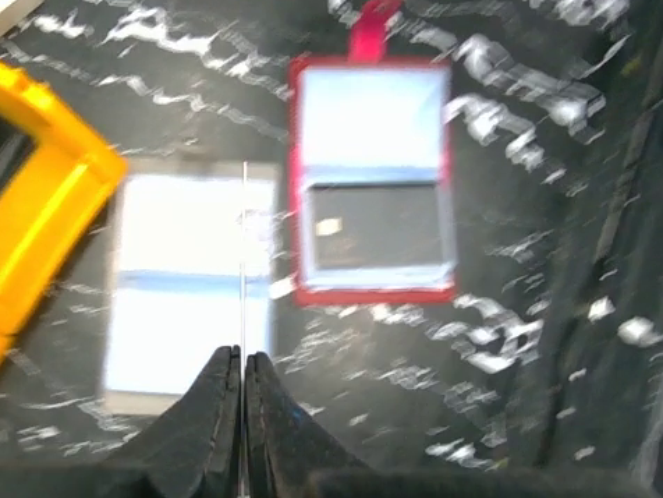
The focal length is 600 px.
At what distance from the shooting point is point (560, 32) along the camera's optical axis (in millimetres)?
444

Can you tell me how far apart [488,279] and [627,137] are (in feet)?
0.468

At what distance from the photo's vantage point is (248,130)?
0.390 meters

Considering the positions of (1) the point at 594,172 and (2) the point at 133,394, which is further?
(1) the point at 594,172

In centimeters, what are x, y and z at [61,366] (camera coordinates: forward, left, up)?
(35.1, 16.7, -7.2)

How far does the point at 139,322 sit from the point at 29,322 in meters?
0.072

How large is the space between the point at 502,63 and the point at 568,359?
206mm

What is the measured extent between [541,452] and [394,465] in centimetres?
10.3

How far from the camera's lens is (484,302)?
1.365 feet

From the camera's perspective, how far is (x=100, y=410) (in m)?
0.354

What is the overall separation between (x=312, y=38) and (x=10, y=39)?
7.57 inches

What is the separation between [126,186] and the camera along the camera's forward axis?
14.04 inches

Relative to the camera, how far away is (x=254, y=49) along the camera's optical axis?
0.395 meters

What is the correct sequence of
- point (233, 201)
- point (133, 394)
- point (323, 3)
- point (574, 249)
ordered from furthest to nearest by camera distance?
point (574, 249) > point (323, 3) > point (233, 201) > point (133, 394)

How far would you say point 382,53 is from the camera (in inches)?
16.25

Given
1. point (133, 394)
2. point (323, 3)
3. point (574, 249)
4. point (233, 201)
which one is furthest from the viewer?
point (574, 249)

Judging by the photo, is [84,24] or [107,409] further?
[84,24]

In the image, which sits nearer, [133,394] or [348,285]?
[133,394]

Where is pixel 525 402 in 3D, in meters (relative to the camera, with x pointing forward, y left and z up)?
(0.419, -0.129, -0.104)

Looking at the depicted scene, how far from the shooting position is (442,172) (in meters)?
0.408

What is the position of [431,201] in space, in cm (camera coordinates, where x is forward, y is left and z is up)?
(39.7, -6.2, 2.9)

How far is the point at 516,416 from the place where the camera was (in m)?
0.416

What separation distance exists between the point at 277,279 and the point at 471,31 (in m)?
0.213
